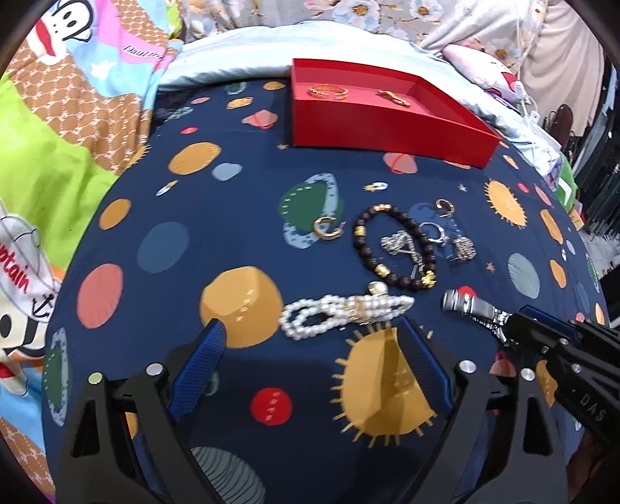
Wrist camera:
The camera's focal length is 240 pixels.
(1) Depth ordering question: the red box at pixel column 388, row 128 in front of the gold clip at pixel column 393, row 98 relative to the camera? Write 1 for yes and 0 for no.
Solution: 1
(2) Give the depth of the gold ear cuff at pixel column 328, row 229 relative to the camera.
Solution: The gold ear cuff at pixel column 328, row 229 lies at roughly 6.2 in from the camera.
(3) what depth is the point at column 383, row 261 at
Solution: The camera sees the point at column 383, row 261 at a depth of 5.8 in.
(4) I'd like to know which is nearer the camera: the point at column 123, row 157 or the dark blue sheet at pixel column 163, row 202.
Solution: Comparing how far the point at column 123, row 157 and the dark blue sheet at pixel column 163, row 202 are from the camera, the nearer is the dark blue sheet at pixel column 163, row 202.
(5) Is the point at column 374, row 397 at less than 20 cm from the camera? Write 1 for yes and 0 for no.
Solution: 1
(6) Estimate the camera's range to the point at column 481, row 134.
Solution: The point at column 481, row 134 is at a depth of 7.4 in.
